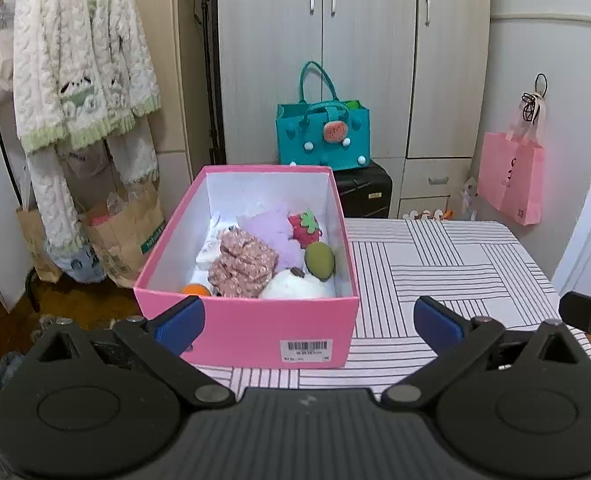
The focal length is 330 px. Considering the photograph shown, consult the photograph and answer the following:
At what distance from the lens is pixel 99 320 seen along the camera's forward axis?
3.845ft

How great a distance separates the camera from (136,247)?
3.452 feet

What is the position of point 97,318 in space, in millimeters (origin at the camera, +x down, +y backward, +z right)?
(342, -1181, -841)

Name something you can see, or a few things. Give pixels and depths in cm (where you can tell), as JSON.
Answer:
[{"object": "green fruit", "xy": [319, 260], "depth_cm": 43.5}, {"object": "white plush", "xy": [299, 287], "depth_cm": 33.4}, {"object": "pink box", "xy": [233, 333], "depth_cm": 29.2}, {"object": "striped table", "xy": [448, 268], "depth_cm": 46.4}, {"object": "orange ball", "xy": [196, 290]}, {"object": "strawberry", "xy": [305, 226], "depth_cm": 49.3}]

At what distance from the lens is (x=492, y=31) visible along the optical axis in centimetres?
96.1

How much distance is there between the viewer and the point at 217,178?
0.507 m

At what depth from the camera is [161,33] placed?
0.938 metres

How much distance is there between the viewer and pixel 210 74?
3.900ft

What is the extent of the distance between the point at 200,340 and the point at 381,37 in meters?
1.101

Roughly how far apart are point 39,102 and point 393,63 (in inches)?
43.93

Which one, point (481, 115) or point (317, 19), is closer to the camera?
point (317, 19)

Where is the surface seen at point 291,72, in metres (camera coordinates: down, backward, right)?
(-0.561, -1.001, -0.017)

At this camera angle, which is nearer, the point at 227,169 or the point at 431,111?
the point at 227,169

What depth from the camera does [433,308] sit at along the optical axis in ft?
0.382

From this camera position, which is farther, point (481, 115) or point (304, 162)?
point (481, 115)

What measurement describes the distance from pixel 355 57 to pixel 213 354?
3.433 ft

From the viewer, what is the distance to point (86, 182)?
3.952 feet

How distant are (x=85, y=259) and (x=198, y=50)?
94.8cm
